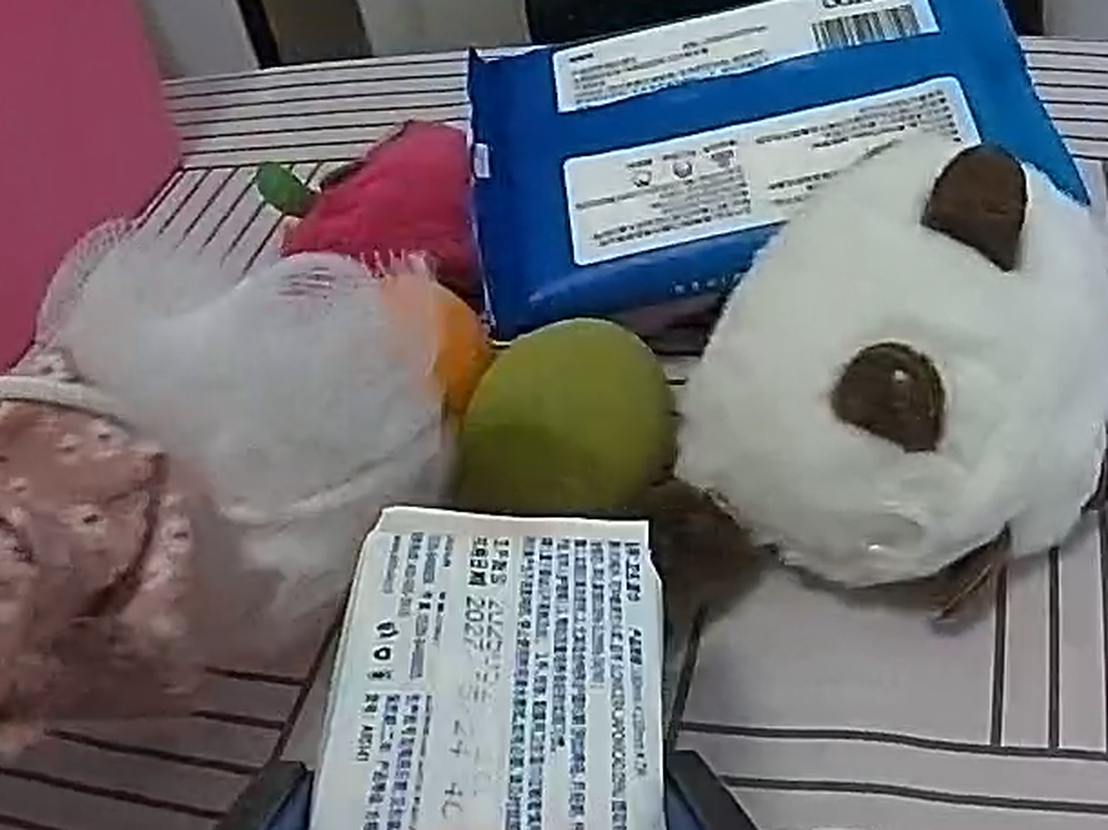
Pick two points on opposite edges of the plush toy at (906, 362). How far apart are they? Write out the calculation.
Real size ≈ 7.4 cm
Edges: (866, 586), (946, 139)
Size in pixels = √((946 − 866)² + (586 − 139)²) = 454 px
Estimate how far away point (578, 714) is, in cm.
14.0
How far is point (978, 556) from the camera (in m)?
0.21
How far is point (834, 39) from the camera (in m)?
0.28
